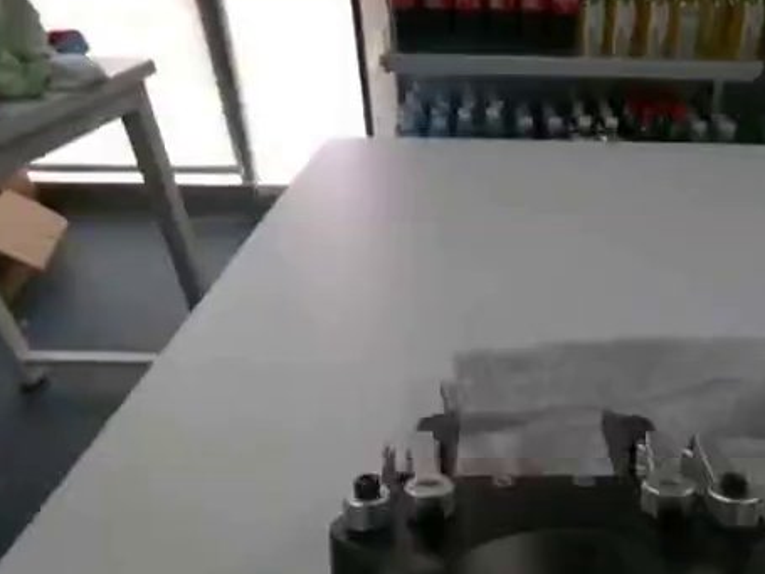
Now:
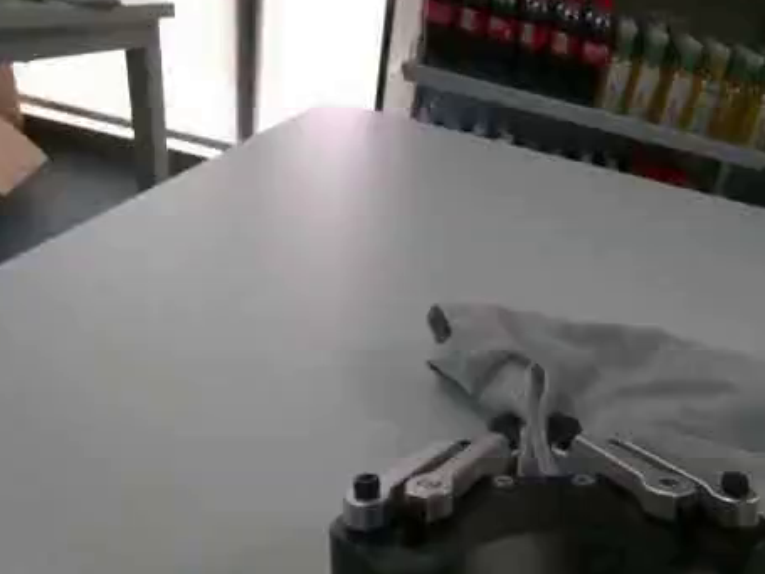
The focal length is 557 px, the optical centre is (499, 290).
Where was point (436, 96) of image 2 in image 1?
[418, 80]
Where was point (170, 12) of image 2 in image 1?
[152, 69]
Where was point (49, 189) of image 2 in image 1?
[77, 252]
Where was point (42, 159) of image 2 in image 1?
[64, 223]
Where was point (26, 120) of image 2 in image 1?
[38, 188]
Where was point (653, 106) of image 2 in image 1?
[635, 41]
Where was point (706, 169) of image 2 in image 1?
[700, 89]
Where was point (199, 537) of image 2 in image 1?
out of view
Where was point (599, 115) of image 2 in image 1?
[583, 63]
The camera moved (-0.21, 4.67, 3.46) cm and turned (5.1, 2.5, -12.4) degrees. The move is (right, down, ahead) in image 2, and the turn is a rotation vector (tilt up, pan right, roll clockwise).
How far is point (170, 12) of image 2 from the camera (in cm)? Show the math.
In image 1: (152, 69)
Lens distortion: small
Without the rotation = (152, 69) rotated by (-5.1, -2.5, 12.4) degrees = (181, 49)
Disparity in y = 49 - 12 = 37 px
Pixels from centre = 49 - 290 = -241 px
Depth = (focal length * move down - pixels from centre * move ahead) / disparity = (557 * 4.67 - (-241) * 3.46) / 37 = (2601.19 - (-833.86)) / 37 = 3435.05 / 37 = 92.8 cm
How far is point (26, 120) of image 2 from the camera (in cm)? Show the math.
In image 1: (38, 188)
Lens distortion: small
Without the rotation = (38, 188) rotated by (-5.1, -2.5, 12.4) degrees = (34, 135)
Disparity in y = 135 - 120 = 15 px
Pixels from centre = 135 - 290 = -155 px
Depth = (focal length * move down - pixels from centre * move ahead) / disparity = (557 * 4.67 - (-155) * 3.46) / 15 = (2601.19 - (-536.3)) / 15 = 3137.49 / 15 = 209.2 cm
